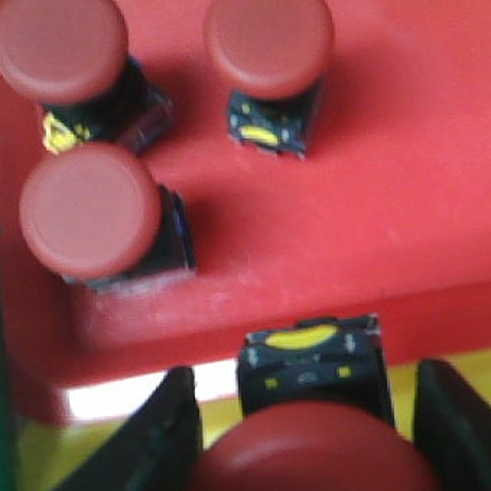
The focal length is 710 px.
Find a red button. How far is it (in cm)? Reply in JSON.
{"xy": [88, 200], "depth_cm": 19.8}
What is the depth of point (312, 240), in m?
0.274
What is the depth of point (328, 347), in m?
0.107
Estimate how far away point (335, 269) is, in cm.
27.2
